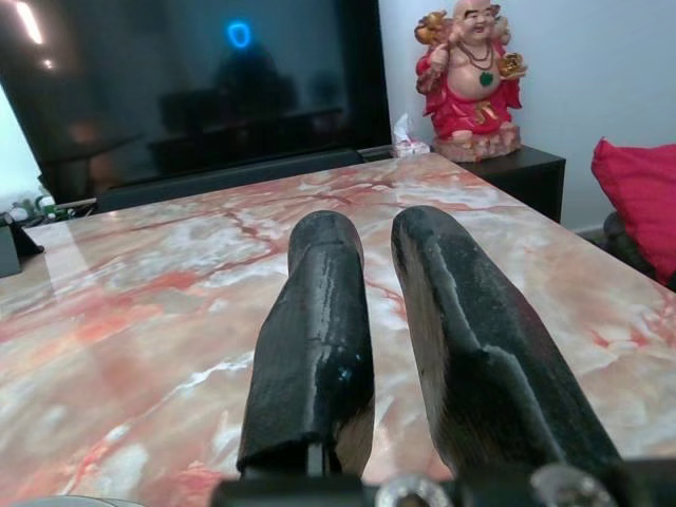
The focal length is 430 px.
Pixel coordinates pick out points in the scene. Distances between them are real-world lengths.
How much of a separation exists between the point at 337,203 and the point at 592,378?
1.358 ft

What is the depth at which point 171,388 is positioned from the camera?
29.7cm

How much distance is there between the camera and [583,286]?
33.4 centimetres

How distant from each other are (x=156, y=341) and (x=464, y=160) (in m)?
1.072

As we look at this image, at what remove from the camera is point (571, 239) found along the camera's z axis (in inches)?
16.08

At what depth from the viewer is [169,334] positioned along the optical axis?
14.20 inches

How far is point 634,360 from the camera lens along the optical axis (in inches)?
10.14

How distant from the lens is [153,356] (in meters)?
0.334

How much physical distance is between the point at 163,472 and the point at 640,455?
0.244 metres

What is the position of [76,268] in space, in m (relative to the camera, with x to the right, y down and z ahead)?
(-0.334, 0.029, 0.537)

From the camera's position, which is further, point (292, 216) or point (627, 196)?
point (627, 196)

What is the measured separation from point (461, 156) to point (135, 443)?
1.153 meters

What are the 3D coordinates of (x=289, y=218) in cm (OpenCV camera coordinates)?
(-6.8, -3.8, 58.3)

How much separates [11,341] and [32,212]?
118.9 centimetres

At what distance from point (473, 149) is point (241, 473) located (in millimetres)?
1254

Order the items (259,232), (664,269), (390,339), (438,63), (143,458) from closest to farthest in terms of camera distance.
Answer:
1. (143,458)
2. (390,339)
3. (259,232)
4. (664,269)
5. (438,63)

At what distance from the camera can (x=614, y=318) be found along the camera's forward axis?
11.63 inches

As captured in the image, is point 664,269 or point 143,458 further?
point 664,269

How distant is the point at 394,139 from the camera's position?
1316mm

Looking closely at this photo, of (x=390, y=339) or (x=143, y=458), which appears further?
(x=390, y=339)

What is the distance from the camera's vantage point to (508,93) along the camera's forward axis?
125.5cm

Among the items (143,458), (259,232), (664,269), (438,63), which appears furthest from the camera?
(438,63)

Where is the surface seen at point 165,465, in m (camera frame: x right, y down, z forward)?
(-0.098, 0.123, 0.237)
